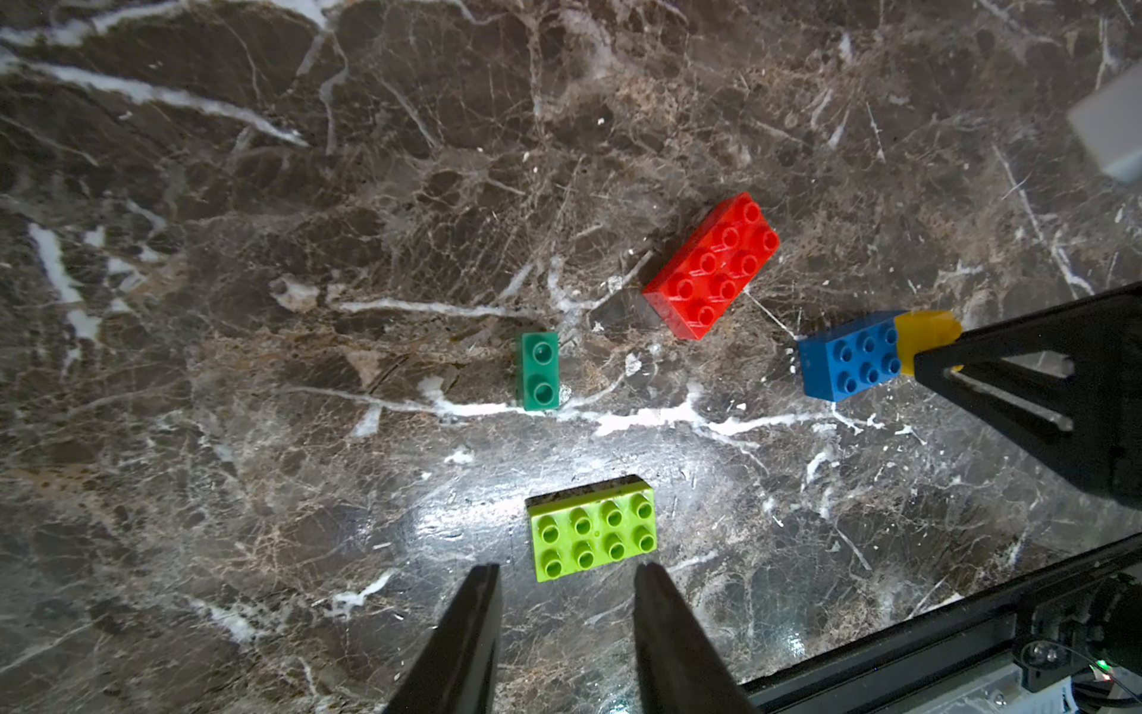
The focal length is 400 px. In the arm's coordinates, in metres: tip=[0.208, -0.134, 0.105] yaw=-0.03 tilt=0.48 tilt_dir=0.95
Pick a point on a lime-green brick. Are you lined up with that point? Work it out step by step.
Lime-green brick: pixel (590, 528)
Going straight down, the gripper lands at: (507, 454)
Error right in the picture ≈ 0.037 m
Error up in the picture ≈ -0.033 m
Picture right, in the arm's axes = (cos(yaw), sin(yaw)) = (cos(-0.03), sin(-0.03)) = (1.000, -0.030)
Picture up, in the arm's axes = (-sin(yaw), cos(yaw)) = (0.030, 1.000)
Move = error right · picture right + error up · picture up = 0.037 · (1.000, -0.030) + (-0.033) · (0.030, 1.000) = (0.036, -0.034) m
New position = tip + move = (0.208, -0.134) + (0.036, -0.034) = (0.244, -0.168) m
Length of the move = √(0.036² + (-0.034)²) = 0.050 m
Lined up (within 0.02 m)? 0.050 ≥ 0.02, so no
